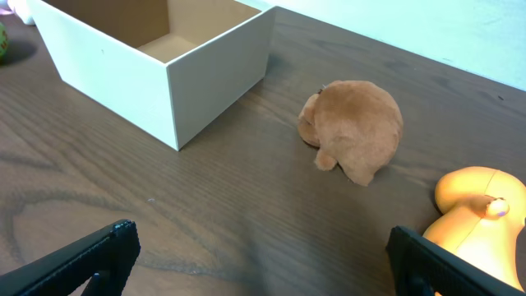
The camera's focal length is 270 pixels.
Input: Which side of the yellow toy at (485, 234) do I nudge, left or right, so it ends up farther from the middle of the image?
Output: left
Input: If the arm swaps the places of the yellow toy at (485, 234) and the brown plush toy at (351, 123), which way does the yellow toy at (485, 234) travel in the image, left or right?
Output: left
Input: If this photo were printed as a transparency, would the brown plush toy at (351, 123) appear on the left or right when viewed face-down?
Output: left
